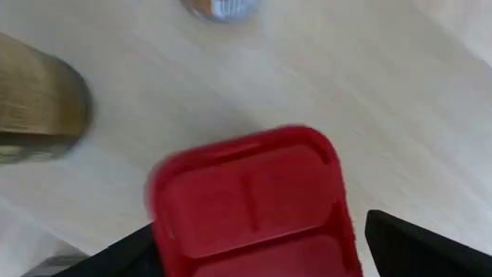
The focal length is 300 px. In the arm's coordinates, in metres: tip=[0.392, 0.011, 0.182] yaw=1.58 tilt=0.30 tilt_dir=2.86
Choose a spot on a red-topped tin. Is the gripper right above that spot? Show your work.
Red-topped tin: pixel (253, 225)
Spot straight below the gripper: (279, 222)
Error right in the image ~ -0.013 m
Error up in the image ~ 0.008 m
Image right, in the arm's axes = (cos(yaw), sin(yaw)) = (cos(1.58), sin(1.58)) = (-0.009, 1.000)
Image up, in the arm's axes = (-sin(yaw), cos(yaw)) = (-1.000, -0.009)
Move = error right * image right + error up * image up = -0.013 * (-0.009, 1.000) + 0.008 * (-1.000, -0.009) = (-0.008, -0.013) m
New position = tip + move = (0.392, 0.011) + (-0.008, -0.013) = (0.384, -0.002) m
Length of the move = sqrt((-0.008)**2 + (-0.013)**2) = 0.015 m
Lined up (within 0.02 m)? 0.015 < 0.02, so yes
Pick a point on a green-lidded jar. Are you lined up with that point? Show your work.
Green-lidded jar: pixel (17, 113)
Spot straight below the gripper: (279, 222)
Error right in the image ~ -0.087 m
Error up in the image ~ 0.038 m
Image right, in the arm's axes = (cos(yaw), sin(yaw)) = (cos(1.58), sin(1.58)) = (-0.009, 1.000)
Image up, in the arm's axes = (-sin(yaw), cos(yaw)) = (-1.000, -0.009)
Move = error right * image right + error up * image up = -0.087 * (-0.009, 1.000) + 0.038 * (-1.000, -0.009) = (-0.037, -0.087) m
New position = tip + move = (0.392, 0.011) + (-0.037, -0.087) = (0.355, -0.076) m
Length of the move = sqrt((-0.037)**2 + (-0.087)**2) = 0.095 m
Lined up (within 0.02 m)? 0.095 >= 0.02, so no
